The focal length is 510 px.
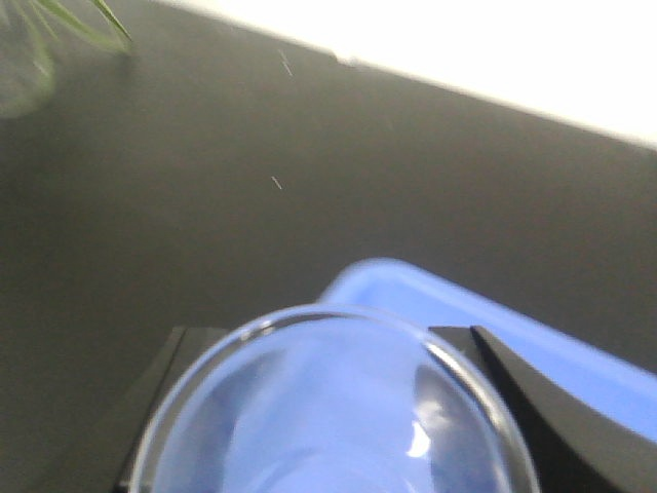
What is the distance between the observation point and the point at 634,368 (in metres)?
0.337

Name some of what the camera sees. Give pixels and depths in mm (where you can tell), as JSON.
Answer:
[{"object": "blue tray", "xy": [462, 298], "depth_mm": 339}, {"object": "beaker", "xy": [329, 420]}]

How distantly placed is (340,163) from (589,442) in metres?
0.458

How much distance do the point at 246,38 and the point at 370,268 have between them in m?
0.567

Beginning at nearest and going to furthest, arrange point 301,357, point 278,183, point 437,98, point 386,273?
point 301,357
point 386,273
point 278,183
point 437,98

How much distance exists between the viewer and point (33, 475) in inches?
10.70

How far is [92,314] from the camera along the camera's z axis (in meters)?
0.357

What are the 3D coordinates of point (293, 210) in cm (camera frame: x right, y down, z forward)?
(-3.2, -1.7, 45.6)

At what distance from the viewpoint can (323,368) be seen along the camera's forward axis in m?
0.107

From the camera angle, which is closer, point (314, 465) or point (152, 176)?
point (314, 465)

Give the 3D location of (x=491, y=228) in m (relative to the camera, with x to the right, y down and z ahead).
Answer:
(0.141, 0.000, 0.444)

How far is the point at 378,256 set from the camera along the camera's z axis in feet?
1.344

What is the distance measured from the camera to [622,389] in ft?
0.986

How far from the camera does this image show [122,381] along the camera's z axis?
0.317 metres

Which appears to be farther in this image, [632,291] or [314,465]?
[632,291]

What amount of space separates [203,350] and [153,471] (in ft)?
0.089

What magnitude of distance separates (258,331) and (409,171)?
428 mm

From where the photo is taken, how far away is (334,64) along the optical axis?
72.5cm
